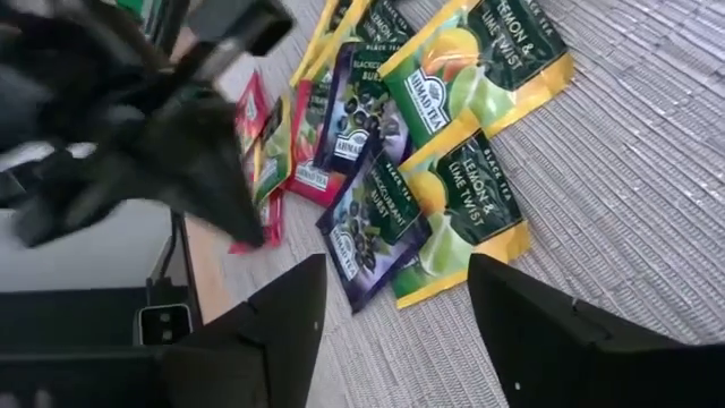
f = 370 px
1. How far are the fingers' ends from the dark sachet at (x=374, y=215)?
3.2 inches.
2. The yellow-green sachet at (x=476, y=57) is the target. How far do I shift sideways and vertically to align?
Right: 1.4 inches; up: 2.4 inches.
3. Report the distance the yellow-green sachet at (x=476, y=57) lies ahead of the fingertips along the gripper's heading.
2.9 inches.
